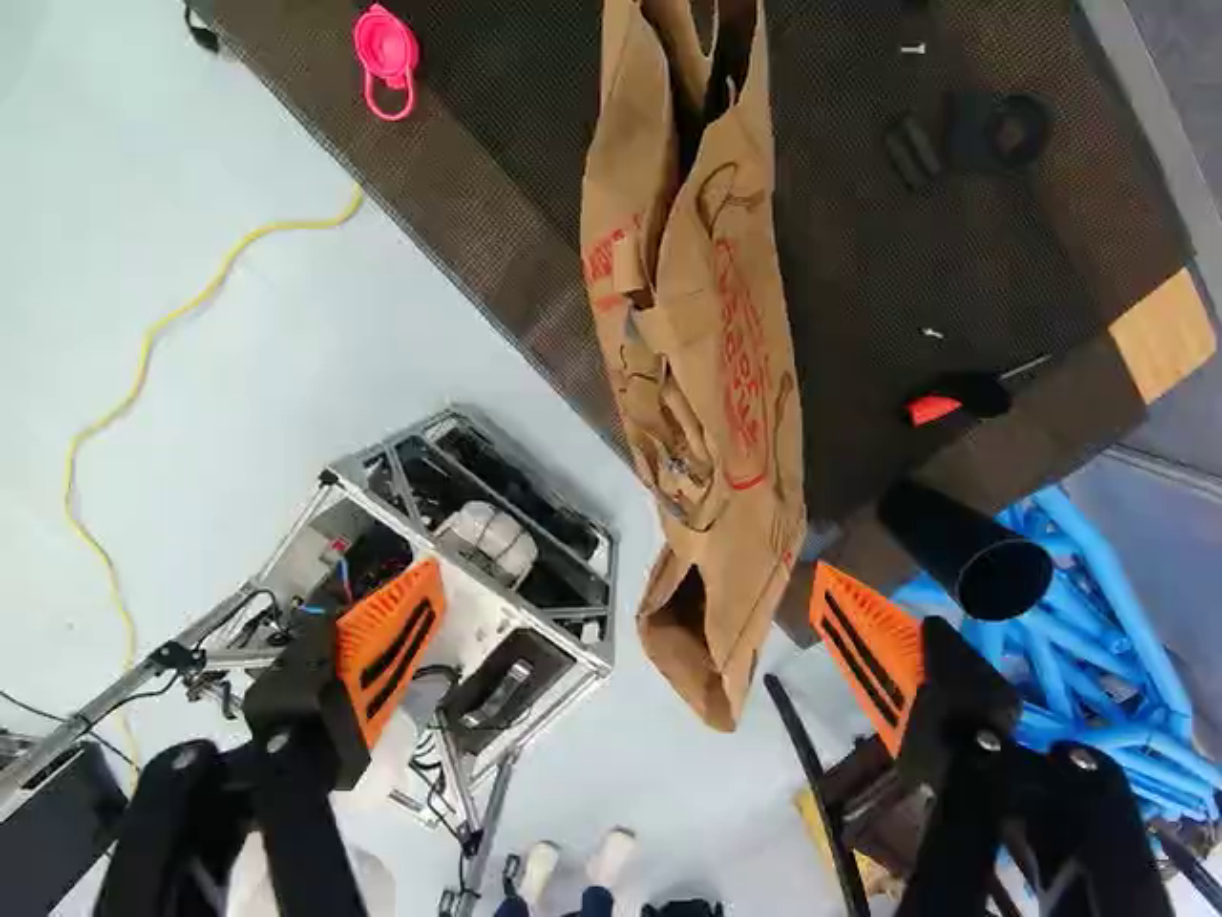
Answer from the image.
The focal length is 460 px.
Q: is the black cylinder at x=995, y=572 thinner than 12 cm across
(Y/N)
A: Y
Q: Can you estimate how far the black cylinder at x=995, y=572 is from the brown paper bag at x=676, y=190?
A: 49.0 cm
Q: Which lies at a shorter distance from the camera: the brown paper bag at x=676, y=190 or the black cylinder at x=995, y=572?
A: the brown paper bag
